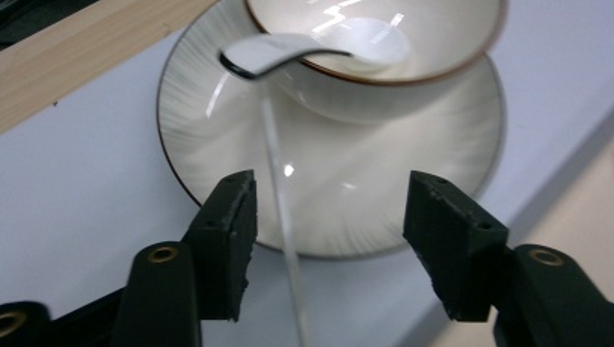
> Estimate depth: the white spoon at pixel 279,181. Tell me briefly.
Maybe 173 millimeters.
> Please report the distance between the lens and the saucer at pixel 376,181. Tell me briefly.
About 176 millimeters.
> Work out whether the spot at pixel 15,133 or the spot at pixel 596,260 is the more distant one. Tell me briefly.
The spot at pixel 15,133, I'd say.
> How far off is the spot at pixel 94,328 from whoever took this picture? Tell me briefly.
The depth is 60 millimeters.
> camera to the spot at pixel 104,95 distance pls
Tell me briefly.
About 204 millimeters.
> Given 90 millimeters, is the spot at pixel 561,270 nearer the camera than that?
Yes.
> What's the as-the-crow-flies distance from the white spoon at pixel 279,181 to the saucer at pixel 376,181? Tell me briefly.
It comes to 52 millimeters.
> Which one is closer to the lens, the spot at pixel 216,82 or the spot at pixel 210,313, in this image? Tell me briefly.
The spot at pixel 210,313 is closer to the camera.
